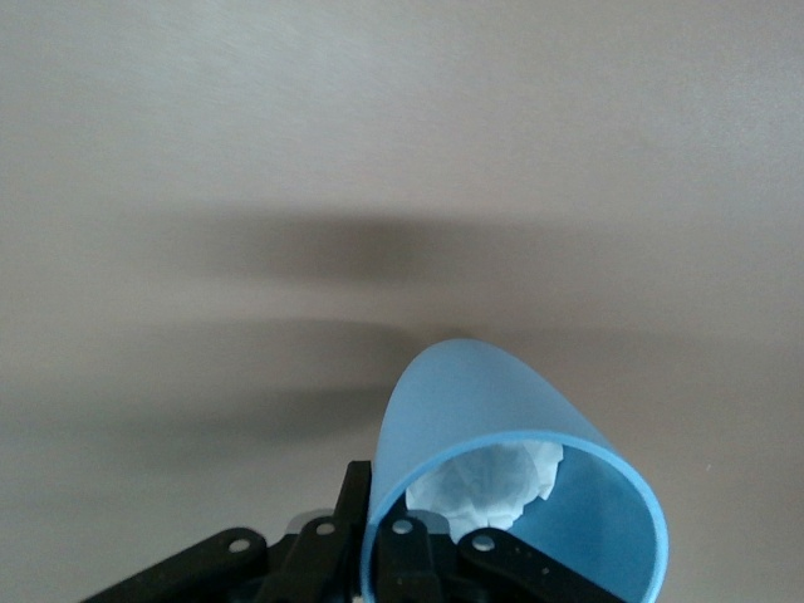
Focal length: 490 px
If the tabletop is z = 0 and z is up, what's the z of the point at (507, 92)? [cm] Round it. 0 centimeters
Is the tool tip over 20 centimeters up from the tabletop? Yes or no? no
